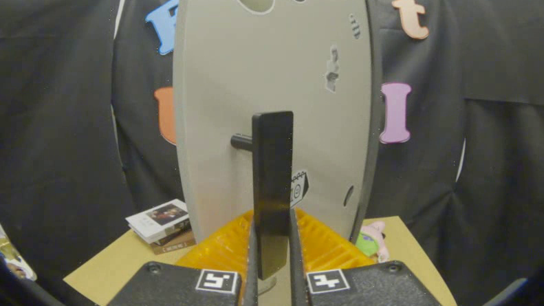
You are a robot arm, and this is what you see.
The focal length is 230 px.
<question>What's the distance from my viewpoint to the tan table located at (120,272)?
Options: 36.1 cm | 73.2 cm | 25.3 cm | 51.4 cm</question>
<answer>51.4 cm</answer>
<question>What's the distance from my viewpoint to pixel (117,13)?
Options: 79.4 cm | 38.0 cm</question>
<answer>79.4 cm</answer>
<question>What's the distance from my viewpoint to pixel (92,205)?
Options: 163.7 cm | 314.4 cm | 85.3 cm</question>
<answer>85.3 cm</answer>
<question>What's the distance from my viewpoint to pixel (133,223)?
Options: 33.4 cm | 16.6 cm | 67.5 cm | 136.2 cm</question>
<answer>67.5 cm</answer>
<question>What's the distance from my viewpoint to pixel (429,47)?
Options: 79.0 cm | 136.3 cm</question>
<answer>79.0 cm</answer>
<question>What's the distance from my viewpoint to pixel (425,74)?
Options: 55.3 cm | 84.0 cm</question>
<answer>84.0 cm</answer>
